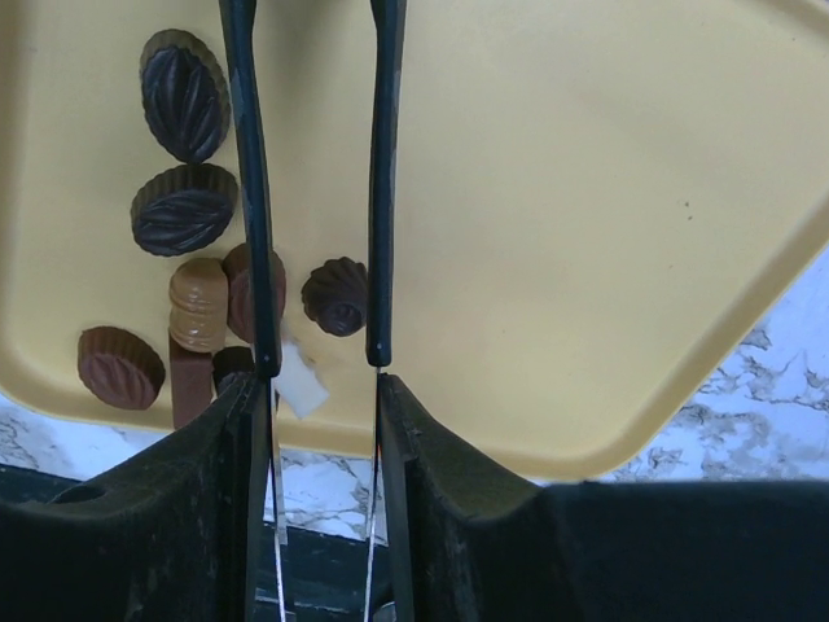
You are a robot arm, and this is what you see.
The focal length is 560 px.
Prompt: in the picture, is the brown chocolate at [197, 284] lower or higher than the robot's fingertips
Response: Higher.

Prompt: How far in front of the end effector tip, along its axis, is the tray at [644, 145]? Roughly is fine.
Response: 9 cm.

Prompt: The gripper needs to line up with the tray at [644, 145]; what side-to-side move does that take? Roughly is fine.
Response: 11 cm right.

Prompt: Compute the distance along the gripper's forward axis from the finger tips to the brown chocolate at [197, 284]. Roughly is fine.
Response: 5 cm.

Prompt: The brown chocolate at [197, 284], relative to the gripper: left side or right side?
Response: Left.

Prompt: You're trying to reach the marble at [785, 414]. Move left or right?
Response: Right.

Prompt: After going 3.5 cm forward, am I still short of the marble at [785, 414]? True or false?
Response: True.

